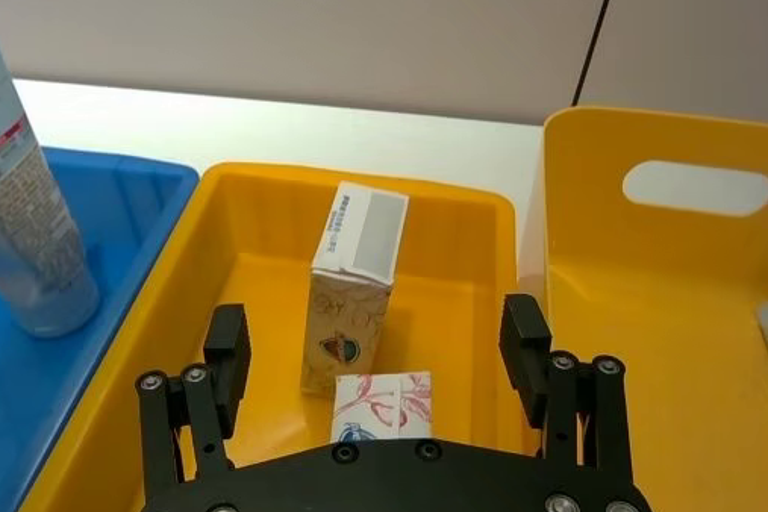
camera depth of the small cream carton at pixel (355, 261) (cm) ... 24.5
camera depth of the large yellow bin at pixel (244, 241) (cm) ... 37.5
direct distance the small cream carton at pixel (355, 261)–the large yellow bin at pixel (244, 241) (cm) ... 14.8
